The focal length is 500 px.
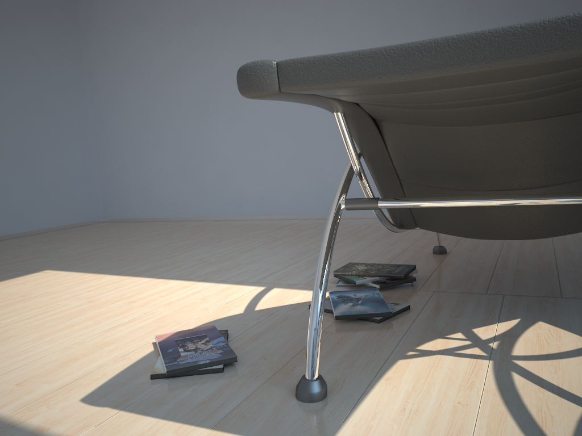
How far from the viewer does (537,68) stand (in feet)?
2.04

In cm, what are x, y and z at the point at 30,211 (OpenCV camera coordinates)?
(-260, -7, 505)

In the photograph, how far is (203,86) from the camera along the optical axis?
5029 mm

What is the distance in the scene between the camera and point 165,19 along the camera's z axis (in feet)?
16.8

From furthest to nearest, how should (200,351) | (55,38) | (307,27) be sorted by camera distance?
(55,38)
(307,27)
(200,351)

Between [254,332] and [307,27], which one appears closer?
[254,332]

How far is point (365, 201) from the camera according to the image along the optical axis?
1291mm

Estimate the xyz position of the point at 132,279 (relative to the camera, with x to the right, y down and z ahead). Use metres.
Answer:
(-0.81, 0.32, 2.59)

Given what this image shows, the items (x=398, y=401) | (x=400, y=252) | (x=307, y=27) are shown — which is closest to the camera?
(x=398, y=401)

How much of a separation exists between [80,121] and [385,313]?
4965 mm

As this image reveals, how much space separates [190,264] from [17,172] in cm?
300

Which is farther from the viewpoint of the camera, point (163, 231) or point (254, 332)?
point (163, 231)

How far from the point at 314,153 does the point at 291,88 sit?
3908 mm

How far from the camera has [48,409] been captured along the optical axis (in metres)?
1.19

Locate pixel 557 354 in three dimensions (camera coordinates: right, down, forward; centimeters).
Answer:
(69, 35, 130)

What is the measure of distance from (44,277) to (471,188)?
7.77 ft

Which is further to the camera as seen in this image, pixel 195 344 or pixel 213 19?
pixel 213 19

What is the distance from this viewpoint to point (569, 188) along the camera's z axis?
51.8 inches

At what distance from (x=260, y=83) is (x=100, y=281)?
7.05 ft

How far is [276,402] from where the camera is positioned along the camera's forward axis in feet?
3.76

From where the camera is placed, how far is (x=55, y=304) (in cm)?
219

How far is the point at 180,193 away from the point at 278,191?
1.17 m

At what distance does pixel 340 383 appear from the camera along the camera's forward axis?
1.22 metres
